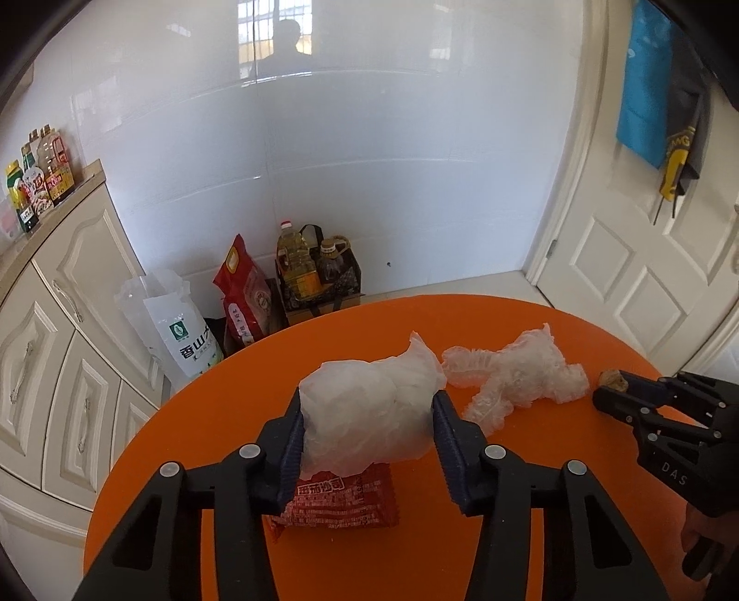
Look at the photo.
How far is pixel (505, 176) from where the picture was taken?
Approximately 0.690m
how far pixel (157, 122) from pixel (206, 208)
Approximately 0.262m
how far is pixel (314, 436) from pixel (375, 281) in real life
Approximately 0.806m
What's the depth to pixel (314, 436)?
Approximately 0.098m
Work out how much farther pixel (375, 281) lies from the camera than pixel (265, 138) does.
Approximately 0.380m
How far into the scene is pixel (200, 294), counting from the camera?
Approximately 0.761m
